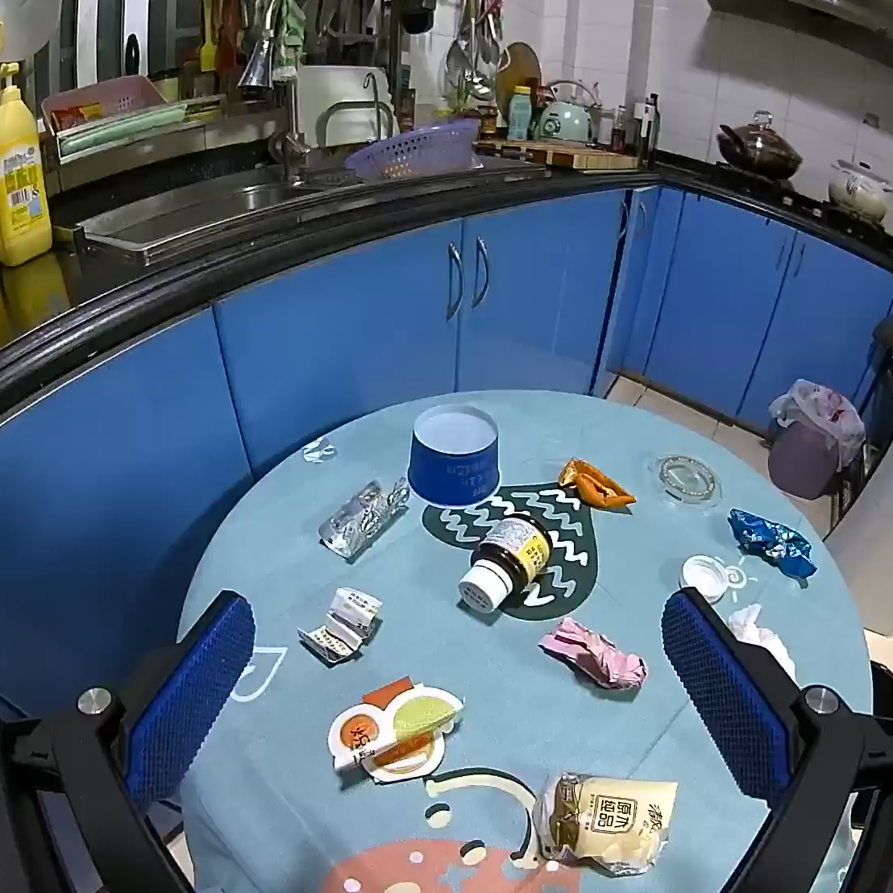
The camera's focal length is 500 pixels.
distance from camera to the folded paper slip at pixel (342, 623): 30.2 cm
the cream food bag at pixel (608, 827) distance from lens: 18.8 cm
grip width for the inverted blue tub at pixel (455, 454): 7.2 cm
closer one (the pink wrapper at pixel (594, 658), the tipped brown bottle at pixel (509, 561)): the pink wrapper
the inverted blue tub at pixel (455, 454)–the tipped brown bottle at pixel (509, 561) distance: 10.2 cm
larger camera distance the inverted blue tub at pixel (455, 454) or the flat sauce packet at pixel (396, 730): the inverted blue tub
